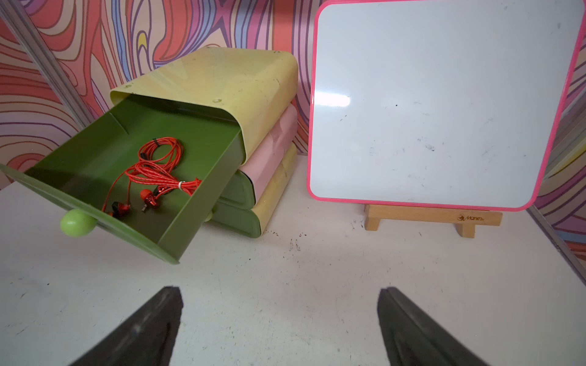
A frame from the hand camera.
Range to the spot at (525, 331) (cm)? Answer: about 25.8 centimetres
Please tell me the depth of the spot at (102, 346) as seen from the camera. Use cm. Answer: about 6.3 centimetres
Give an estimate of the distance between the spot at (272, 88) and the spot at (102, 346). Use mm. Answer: about 263 millimetres
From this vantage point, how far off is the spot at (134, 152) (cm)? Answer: about 28.8 centimetres
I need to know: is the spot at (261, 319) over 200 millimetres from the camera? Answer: yep
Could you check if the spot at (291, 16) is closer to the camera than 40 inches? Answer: yep
